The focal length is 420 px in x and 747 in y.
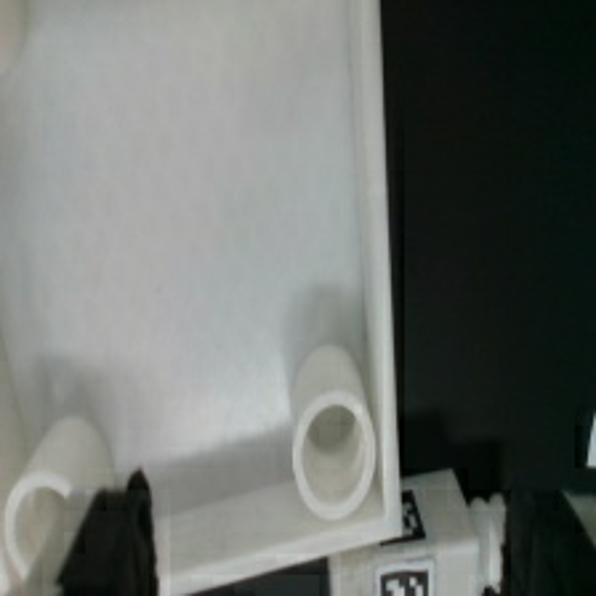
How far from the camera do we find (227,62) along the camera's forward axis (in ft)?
0.537

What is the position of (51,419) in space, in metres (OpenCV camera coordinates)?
(-0.111, 0.031, 0.187)

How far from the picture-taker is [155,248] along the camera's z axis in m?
0.175

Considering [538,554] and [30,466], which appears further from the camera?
[30,466]

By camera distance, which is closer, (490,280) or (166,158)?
(166,158)

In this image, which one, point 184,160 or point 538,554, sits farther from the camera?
point 184,160

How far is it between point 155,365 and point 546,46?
0.180 meters

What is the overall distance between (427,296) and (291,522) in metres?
0.082

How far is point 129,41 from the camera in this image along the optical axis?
16.0cm

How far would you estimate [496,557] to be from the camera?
187mm

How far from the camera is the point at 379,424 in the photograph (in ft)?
0.560

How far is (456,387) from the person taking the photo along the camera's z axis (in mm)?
198

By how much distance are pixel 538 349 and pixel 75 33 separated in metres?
0.211

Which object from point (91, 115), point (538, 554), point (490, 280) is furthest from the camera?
point (490, 280)

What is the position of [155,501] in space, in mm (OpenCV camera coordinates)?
(-68, 55, 197)

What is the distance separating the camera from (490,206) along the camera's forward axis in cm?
18.3

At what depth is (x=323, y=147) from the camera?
17.2 cm

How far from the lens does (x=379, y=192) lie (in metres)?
0.157

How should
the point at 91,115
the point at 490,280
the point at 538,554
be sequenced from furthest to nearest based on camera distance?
the point at 490,280 → the point at 91,115 → the point at 538,554

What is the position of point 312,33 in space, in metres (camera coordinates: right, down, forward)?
(0.004, -0.057, 0.164)

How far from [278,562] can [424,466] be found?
0.078 metres

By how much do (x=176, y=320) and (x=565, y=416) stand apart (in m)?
0.185
